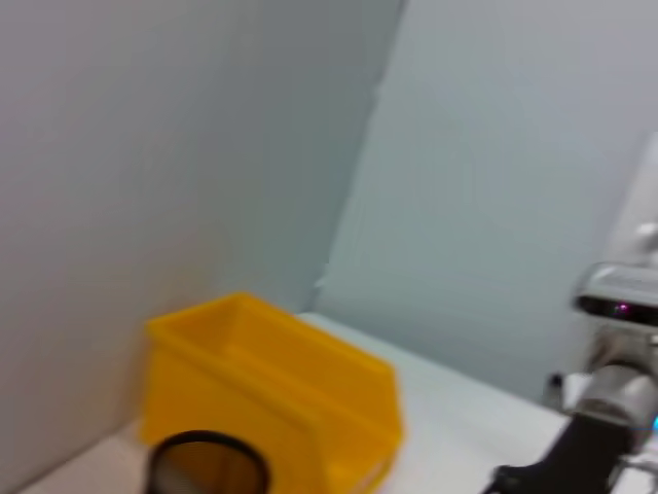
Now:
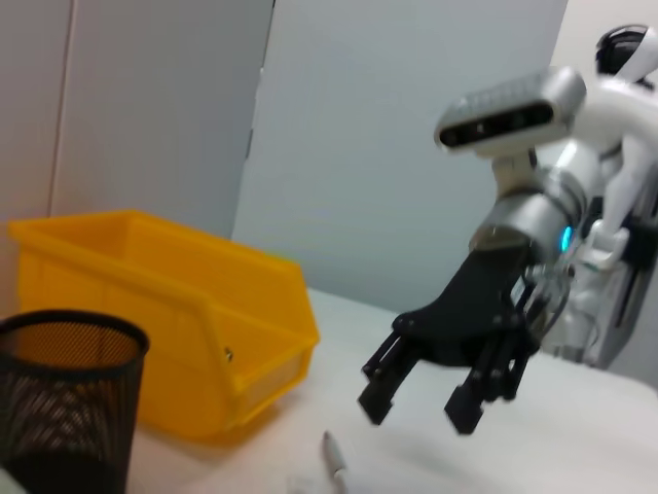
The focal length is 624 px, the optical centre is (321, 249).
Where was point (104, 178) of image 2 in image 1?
[218, 264]
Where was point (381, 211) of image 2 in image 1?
[462, 274]
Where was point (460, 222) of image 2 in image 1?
[539, 290]
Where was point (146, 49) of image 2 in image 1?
[262, 148]
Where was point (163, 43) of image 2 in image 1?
[277, 139]
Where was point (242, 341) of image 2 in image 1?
[334, 428]
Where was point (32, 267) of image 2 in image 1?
[162, 362]
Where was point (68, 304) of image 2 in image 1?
[191, 399]
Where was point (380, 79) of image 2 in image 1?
[471, 151]
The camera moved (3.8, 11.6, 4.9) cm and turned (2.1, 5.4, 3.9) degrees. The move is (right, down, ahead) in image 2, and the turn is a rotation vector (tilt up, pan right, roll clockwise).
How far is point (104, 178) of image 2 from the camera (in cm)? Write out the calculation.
Same point in image 1: (218, 264)
Lens distortion: small
Corrected for the turn = (218, 264) rotated by (-2.1, -5.4, -3.9) degrees = (158, 297)
Parallax in y = 297 - 178 = 119 px
Pixels from centre = 297 - 249 = 48 px
Depth = (focal length * move down - pixels from centre * move ahead) / parallax = (624 * 11.6 - 48 * 4.9) / 119 = (7238.4 - 235.2) / 119 = 7003.2 / 119 = 58.9 cm
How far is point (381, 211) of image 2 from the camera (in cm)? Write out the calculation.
Same point in image 1: (462, 274)
Lens distortion: small
Corrected for the turn = (462, 274) rotated by (-2.1, -5.4, -3.9) degrees = (404, 289)
Parallax in y = 289 - 211 = 78 px
Pixels from centre = 289 - 249 = 40 px
Depth = (focal length * move down - pixels from centre * move ahead) / parallax = (624 * 11.6 - 40 * 4.9) / 78 = (7238.4 - 196) / 78 = 7042.4 / 78 = 90.3 cm
